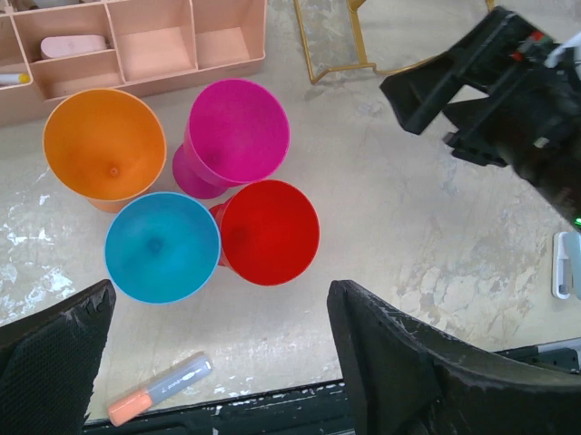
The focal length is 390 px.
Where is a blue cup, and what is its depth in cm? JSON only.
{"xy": [162, 240], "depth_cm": 38.3}
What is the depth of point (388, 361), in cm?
10.0
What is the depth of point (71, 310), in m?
0.11
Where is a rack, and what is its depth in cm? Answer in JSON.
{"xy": [183, 43], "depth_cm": 43.8}
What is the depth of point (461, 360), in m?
0.08
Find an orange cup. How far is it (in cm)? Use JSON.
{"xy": [103, 133], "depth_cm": 33.5}
